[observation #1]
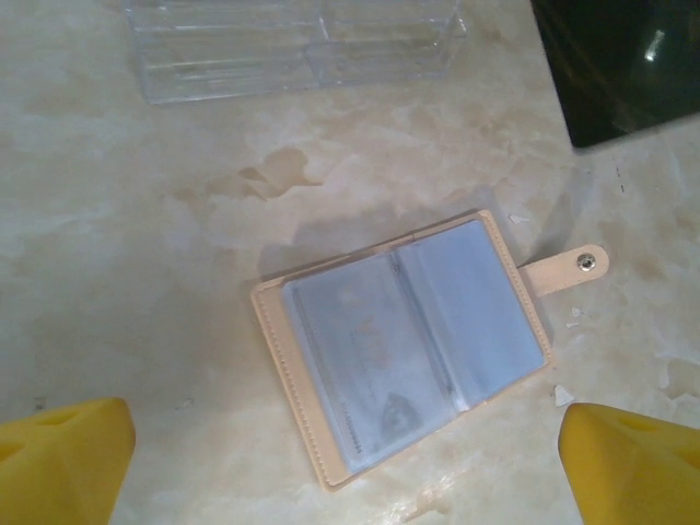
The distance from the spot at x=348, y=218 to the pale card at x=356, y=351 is 7.6cm.
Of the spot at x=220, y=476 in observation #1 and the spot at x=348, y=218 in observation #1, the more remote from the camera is the spot at x=348, y=218 in observation #1.
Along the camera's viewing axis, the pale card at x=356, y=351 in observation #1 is 21.7cm out.
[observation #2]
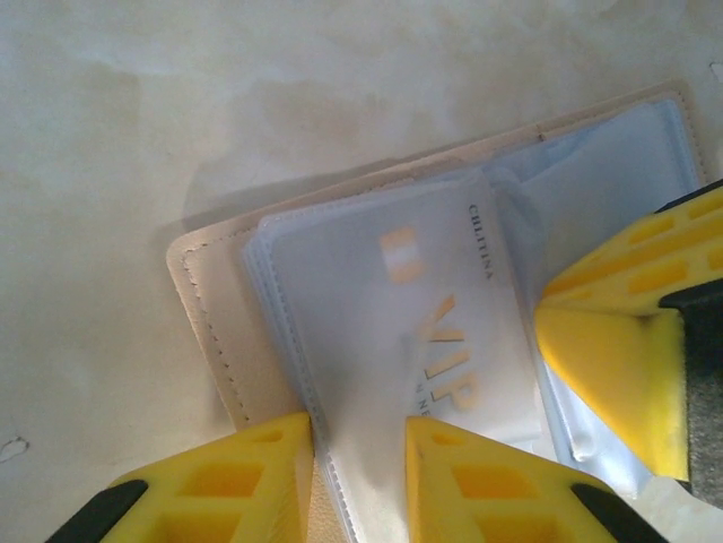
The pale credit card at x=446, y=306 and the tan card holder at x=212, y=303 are 5.2cm apart.
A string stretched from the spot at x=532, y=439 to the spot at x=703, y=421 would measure 4.6cm.
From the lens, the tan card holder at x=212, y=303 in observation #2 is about 9.4cm away.
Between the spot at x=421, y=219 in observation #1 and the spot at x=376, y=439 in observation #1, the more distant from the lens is the spot at x=421, y=219 in observation #1.
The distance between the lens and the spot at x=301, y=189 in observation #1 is 24.2cm.
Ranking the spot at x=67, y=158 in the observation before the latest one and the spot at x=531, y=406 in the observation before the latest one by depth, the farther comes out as the spot at x=531, y=406 in the observation before the latest one.
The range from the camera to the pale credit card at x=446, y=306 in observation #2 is 10.1cm.
